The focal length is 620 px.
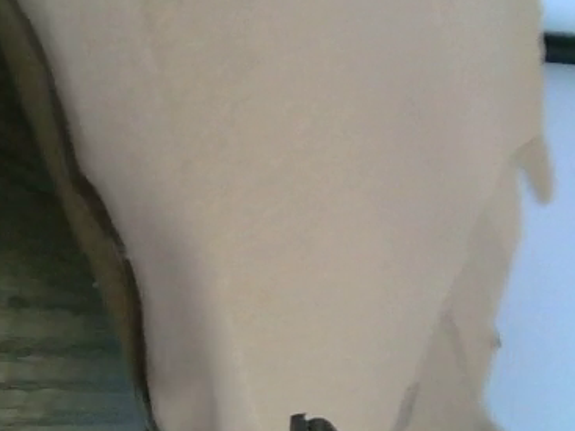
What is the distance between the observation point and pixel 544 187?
80.5 centimetres

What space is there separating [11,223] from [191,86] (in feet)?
0.220

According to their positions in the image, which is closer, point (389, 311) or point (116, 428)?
point (116, 428)

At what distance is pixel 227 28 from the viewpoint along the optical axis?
179 mm

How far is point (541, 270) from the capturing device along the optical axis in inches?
30.36

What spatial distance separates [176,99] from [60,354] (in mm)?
74

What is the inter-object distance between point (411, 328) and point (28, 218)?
0.207m

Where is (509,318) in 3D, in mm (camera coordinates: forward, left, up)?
(764, -268, -126)

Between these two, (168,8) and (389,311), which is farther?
(389,311)

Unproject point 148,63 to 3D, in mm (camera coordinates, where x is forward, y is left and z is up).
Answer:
(155, 36, 39)

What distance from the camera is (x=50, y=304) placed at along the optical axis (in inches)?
5.51

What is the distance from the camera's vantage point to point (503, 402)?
0.737 metres

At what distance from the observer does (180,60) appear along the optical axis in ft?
0.542

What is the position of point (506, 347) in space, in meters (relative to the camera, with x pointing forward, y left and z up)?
(0.754, -0.262, -0.158)

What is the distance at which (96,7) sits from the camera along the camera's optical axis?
13.6cm

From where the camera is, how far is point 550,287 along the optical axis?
76.2 cm

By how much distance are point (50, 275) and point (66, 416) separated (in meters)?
0.041

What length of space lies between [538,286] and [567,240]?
67mm

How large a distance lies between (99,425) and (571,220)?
733 mm

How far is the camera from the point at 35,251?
13.2cm
